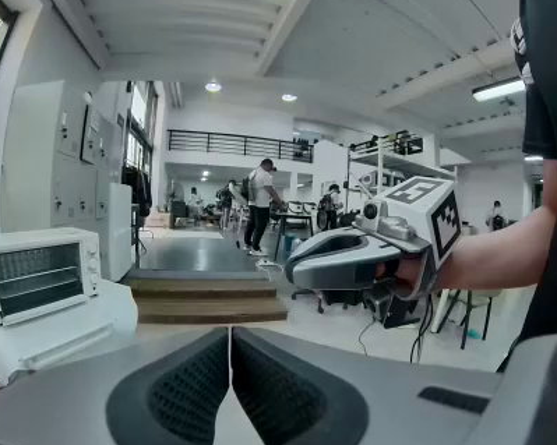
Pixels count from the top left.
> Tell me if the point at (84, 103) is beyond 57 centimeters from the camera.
yep
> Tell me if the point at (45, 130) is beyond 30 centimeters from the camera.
yep
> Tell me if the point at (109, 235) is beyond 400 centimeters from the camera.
nope
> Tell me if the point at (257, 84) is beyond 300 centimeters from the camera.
nope
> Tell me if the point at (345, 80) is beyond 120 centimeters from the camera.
yep
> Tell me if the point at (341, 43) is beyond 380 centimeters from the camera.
nope
